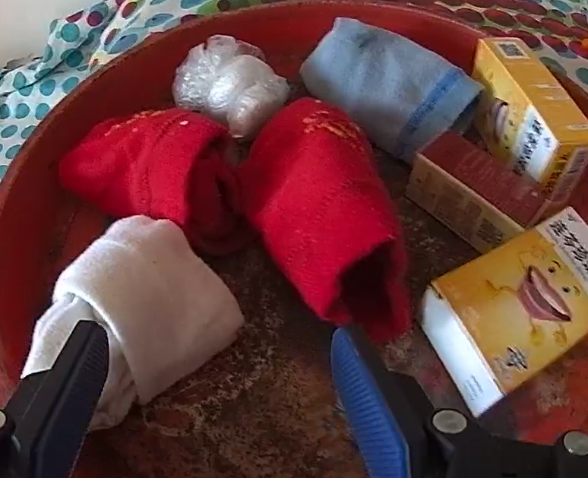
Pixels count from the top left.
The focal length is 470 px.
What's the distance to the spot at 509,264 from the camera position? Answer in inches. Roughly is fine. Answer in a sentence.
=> Along the camera's viewing axis, the spot at 509,264 is 7 inches out.
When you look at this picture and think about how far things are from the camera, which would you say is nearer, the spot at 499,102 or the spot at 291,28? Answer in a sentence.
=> Comparing the spot at 499,102 and the spot at 291,28, the smaller distance from the camera belongs to the spot at 499,102.
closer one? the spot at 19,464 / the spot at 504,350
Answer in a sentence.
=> Of the two, the spot at 19,464 and the spot at 504,350, the one nearest the camera is the spot at 19,464.
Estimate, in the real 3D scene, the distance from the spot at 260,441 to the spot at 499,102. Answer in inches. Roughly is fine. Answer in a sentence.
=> From the spot at 260,441 to the spot at 499,102 it is 8 inches.
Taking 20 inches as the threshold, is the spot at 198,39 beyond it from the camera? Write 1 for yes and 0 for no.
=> 0
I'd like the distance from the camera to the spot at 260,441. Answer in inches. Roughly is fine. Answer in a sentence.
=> From the lens, the spot at 260,441 is about 6 inches away.
